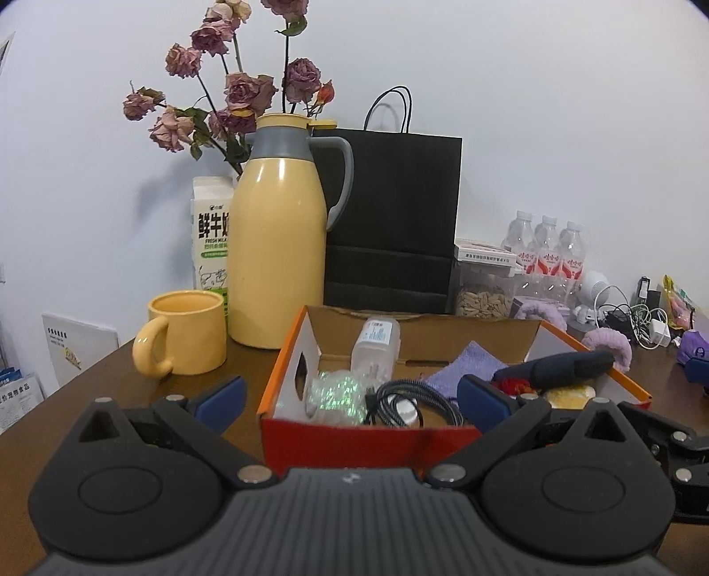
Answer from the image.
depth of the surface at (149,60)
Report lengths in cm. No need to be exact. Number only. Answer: 56
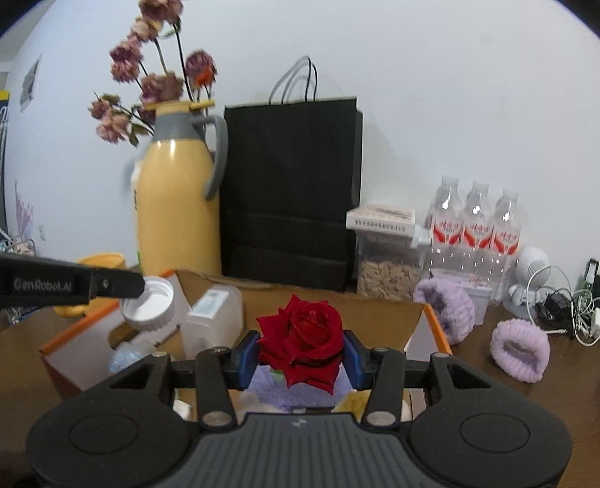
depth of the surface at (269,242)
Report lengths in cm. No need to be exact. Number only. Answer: 48
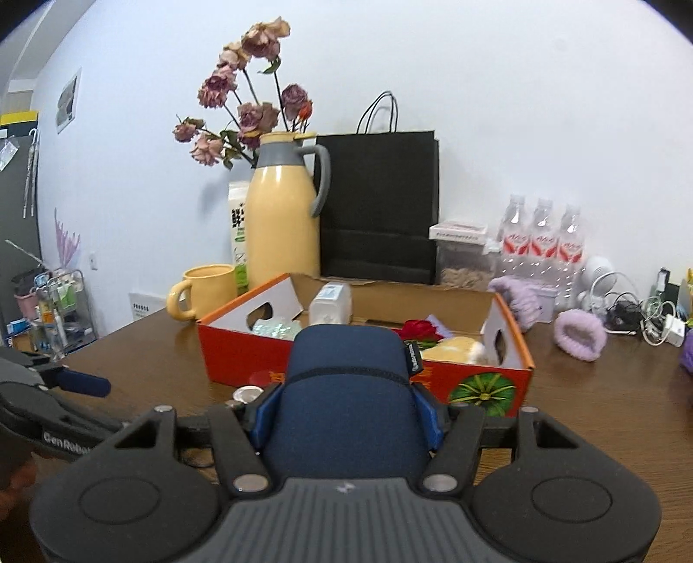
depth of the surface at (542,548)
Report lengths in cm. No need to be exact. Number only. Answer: 3
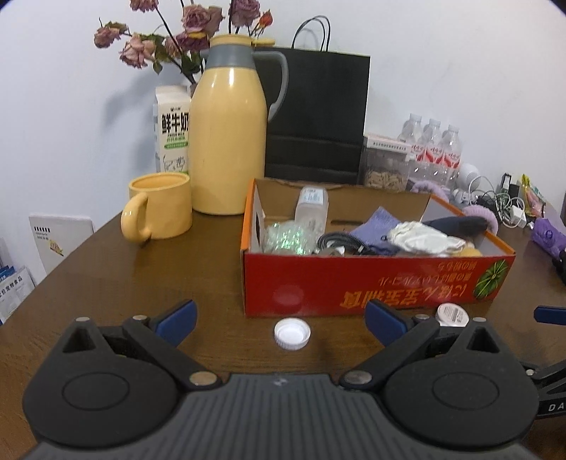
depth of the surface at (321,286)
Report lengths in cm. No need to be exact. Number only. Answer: 22
